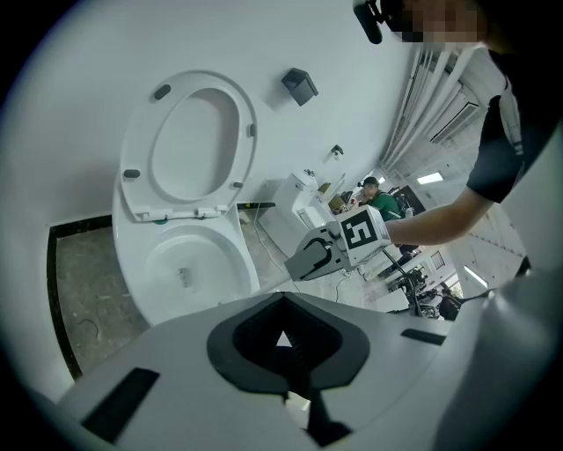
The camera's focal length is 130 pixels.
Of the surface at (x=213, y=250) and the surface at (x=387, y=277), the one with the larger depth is the surface at (x=387, y=277).
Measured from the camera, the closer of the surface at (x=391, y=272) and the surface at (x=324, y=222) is the surface at (x=324, y=222).
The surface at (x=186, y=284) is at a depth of 0.473 m.
